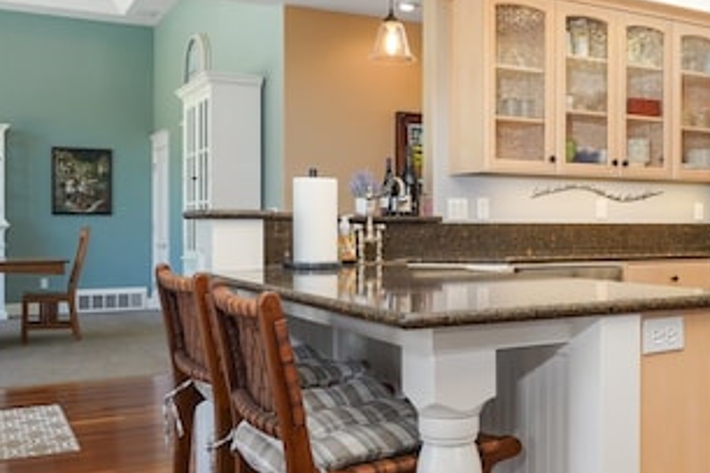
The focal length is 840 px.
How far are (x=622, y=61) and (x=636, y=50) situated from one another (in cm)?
15

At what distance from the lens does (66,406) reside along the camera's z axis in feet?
16.6

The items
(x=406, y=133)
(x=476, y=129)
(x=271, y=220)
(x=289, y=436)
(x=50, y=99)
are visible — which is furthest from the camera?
(x=50, y=99)

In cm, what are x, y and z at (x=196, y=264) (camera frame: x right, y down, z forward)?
(-57, 10, 324)

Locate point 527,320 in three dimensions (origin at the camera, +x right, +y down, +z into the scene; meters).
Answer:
(0.31, 0.15, 1.51)

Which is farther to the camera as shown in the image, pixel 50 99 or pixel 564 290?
pixel 50 99

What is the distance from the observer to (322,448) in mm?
1622

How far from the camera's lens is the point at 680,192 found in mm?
4873

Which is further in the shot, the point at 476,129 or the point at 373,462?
the point at 476,129

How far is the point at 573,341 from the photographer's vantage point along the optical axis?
1.62 meters

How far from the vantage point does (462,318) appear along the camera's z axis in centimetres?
143

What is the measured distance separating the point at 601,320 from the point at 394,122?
5181 millimetres

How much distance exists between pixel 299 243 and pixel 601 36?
2.43 m

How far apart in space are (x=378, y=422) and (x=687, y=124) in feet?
11.7

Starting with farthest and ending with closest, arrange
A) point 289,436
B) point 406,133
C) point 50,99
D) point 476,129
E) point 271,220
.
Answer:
point 50,99 → point 406,133 → point 476,129 → point 271,220 → point 289,436

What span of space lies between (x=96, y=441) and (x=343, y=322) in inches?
112

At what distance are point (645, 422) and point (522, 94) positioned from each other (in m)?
2.78

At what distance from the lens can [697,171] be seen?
4.63 metres

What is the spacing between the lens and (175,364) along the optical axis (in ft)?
8.02

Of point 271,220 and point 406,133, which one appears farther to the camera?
point 406,133

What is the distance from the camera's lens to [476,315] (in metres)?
1.44

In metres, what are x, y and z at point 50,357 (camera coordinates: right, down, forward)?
(-2.25, 0.91, 6.78)

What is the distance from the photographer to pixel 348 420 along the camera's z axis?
175 centimetres
